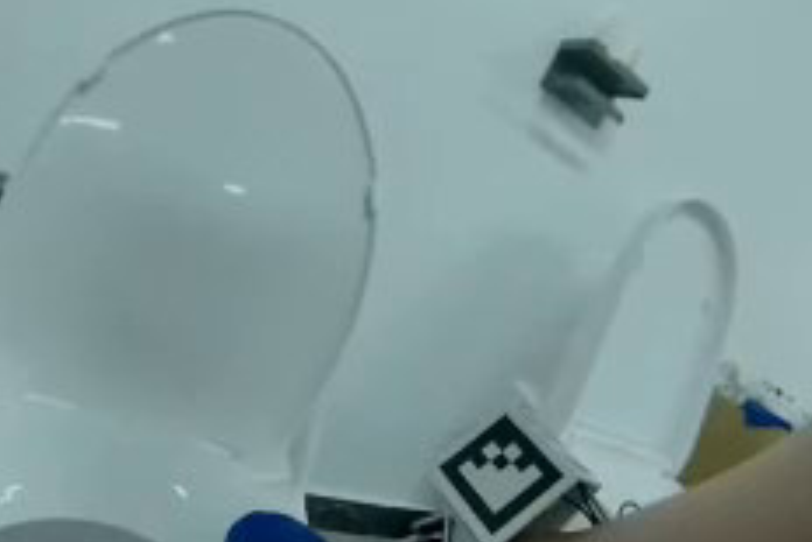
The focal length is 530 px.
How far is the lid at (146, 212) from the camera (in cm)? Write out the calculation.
True span ~ 34.6 cm
Edge pixels: (13, 182), (368, 262)
Span in pixels = sqrt((368 - 13)**2 + (262 - 182)**2) = 364 px
Distance = focal length * true span / span in pixels = 530 * 34.6 / 364 = 50.4 cm
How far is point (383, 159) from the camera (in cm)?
85.6
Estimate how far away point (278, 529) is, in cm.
36.8
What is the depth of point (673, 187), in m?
1.09
